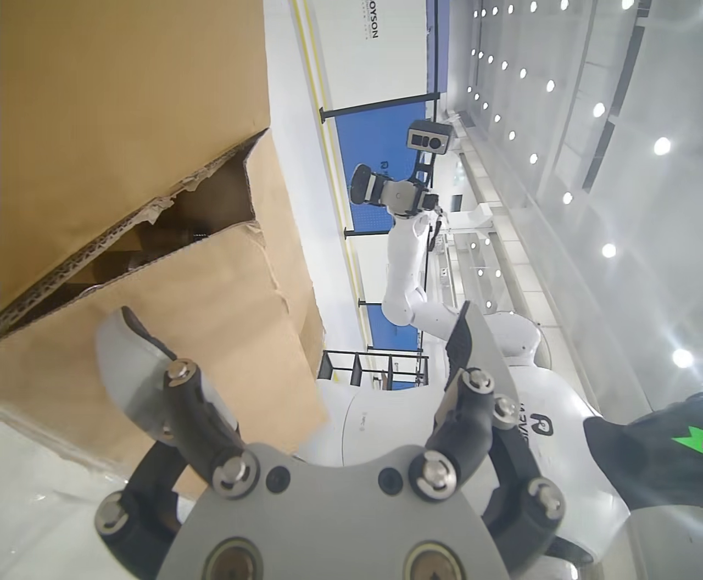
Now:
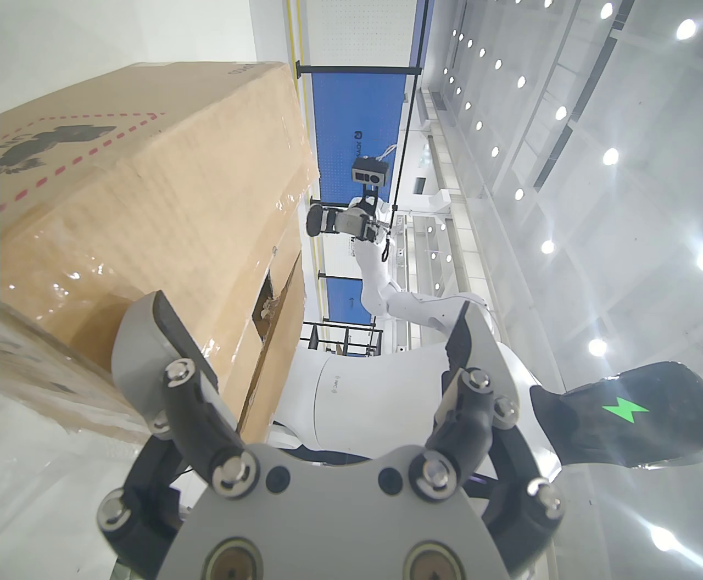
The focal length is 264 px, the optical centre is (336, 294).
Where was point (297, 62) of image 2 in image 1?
[321, 109]
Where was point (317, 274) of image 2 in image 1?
[357, 302]
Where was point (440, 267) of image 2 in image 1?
[490, 283]
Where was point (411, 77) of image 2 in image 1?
[430, 102]
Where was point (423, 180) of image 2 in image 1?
[459, 197]
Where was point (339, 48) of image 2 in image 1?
[358, 89]
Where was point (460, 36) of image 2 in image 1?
[479, 54]
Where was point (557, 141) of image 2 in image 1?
[600, 138]
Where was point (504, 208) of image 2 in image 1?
[553, 215]
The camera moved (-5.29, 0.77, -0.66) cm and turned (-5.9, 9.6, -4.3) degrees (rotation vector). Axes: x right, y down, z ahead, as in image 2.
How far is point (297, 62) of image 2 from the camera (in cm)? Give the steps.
Same point in image 1: (321, 109)
Lens distortion: too large to triangulate
Depth by eye ≈ 235.8 cm
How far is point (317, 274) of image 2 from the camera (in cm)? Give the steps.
Same point in image 1: (357, 302)
Lens distortion: small
Without the rotation = (357, 302) rotated by (5.9, -9.6, 4.3) degrees = (313, 275)
Disparity in x = 313 - 317 = -4 px, too small to triangulate
Depth by eye ≈ 414.8 cm
